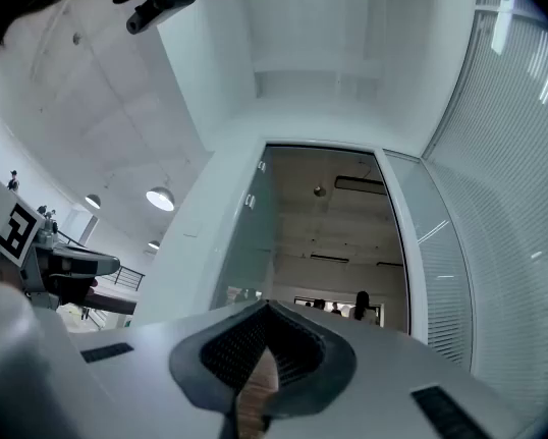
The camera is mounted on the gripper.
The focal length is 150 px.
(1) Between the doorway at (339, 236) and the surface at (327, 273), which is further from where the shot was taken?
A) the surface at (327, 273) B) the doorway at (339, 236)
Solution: A) the surface at (327, 273)
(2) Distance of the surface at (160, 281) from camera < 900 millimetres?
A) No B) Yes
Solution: B) Yes
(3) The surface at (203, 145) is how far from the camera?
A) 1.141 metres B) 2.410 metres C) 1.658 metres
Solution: A) 1.141 metres
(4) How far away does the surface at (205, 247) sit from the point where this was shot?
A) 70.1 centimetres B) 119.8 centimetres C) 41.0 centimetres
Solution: A) 70.1 centimetres
